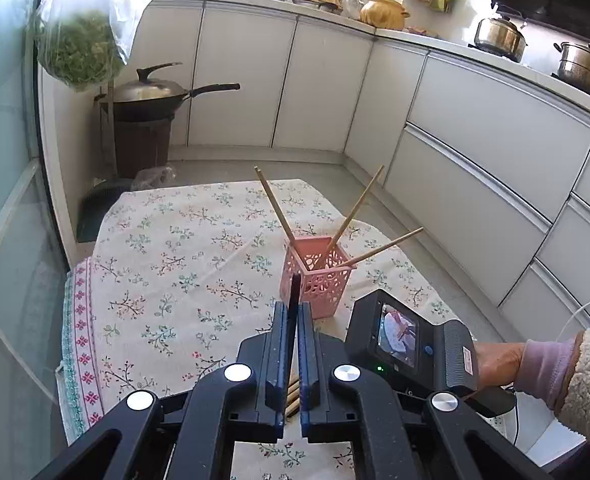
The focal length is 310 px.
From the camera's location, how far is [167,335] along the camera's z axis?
14.65 inches

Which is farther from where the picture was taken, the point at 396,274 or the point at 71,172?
the point at 71,172

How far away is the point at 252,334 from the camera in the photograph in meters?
0.407

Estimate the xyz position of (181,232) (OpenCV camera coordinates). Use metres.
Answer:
(-0.206, -0.013, 0.539)

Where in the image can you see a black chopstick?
[293, 292]

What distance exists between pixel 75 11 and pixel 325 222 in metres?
0.582

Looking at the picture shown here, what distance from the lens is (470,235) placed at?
920 millimetres

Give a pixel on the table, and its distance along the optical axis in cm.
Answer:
(173, 269), 47.1 cm

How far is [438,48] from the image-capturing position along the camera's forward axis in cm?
89.8

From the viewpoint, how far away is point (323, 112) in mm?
1420

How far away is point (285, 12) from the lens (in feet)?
3.456

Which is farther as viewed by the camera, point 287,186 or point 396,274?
point 287,186

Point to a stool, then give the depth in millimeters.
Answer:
(142, 144), 961 millimeters

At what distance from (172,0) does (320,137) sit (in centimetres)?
97.0

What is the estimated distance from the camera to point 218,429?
2.26 inches

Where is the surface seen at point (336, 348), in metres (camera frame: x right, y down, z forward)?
(0.013, 0.035, 0.095)

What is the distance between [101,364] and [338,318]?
13.49 inches

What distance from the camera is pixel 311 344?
0.307 feet

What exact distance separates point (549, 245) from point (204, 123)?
4.469ft

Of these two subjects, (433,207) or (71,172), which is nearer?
(71,172)

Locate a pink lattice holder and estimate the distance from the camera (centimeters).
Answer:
(318, 282), 39.8 centimeters
